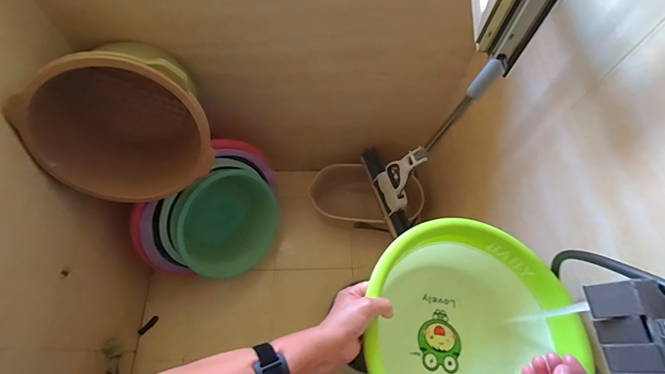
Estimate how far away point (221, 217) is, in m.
1.135
